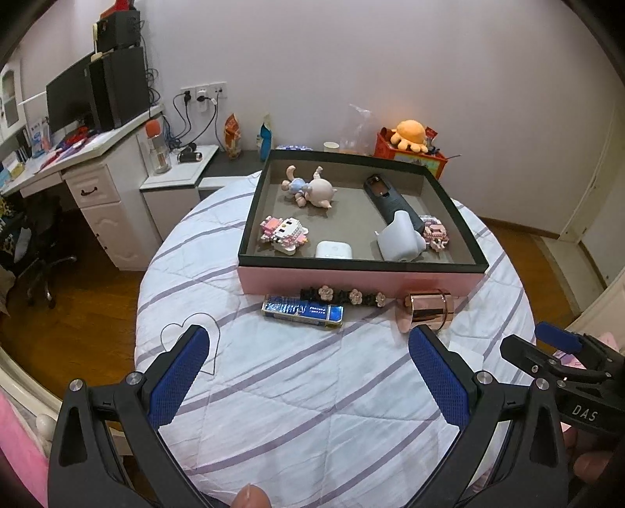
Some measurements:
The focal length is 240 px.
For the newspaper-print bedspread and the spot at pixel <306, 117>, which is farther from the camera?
I'd need a view that shows the newspaper-print bedspread, and this one doesn't.
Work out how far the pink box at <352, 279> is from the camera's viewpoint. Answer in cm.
23.1 cm
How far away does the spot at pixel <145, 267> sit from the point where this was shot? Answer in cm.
107.2 cm
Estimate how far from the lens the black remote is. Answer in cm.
34.4 cm
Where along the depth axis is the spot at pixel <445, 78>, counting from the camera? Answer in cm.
82.5 cm
